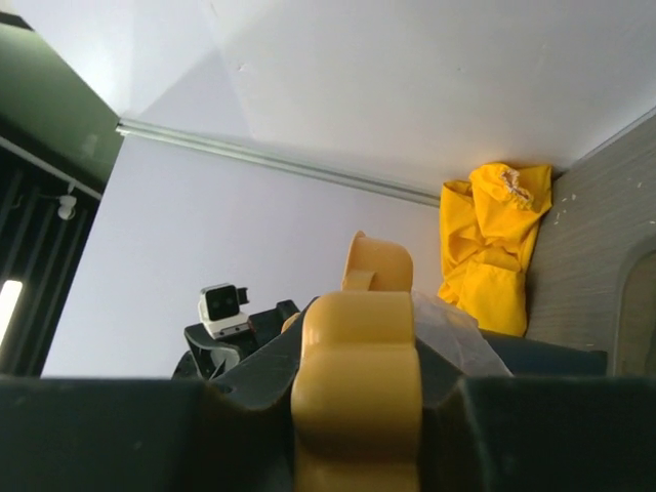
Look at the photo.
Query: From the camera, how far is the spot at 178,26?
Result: The spot at 178,26 sits about 66.1 centimetres away.
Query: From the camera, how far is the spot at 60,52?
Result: The spot at 60,52 sits about 85.0 centimetres away.
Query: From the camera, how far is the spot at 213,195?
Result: The spot at 213,195 sits about 106.9 centimetres away.
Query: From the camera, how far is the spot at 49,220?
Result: The spot at 49,220 sits about 260.6 centimetres away.
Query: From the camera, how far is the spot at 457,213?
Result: The spot at 457,213 sits about 91.2 centimetres away.
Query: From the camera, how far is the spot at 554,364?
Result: The spot at 554,364 sits about 44.8 centimetres away.
